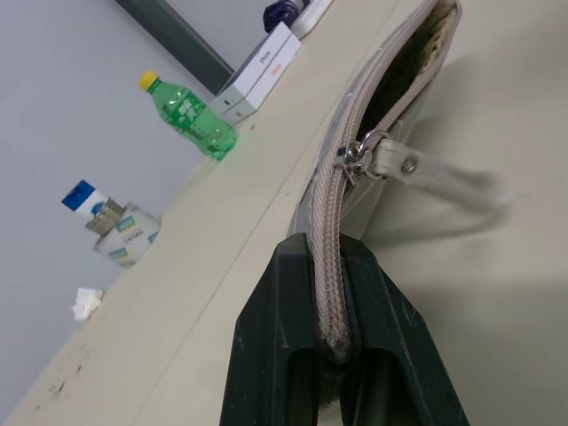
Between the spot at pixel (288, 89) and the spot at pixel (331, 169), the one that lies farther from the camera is the spot at pixel (288, 89).
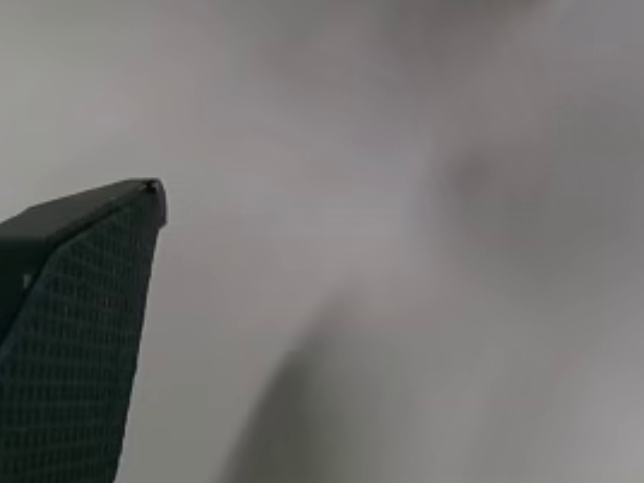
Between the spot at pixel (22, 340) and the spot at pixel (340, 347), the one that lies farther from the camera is the spot at pixel (340, 347).
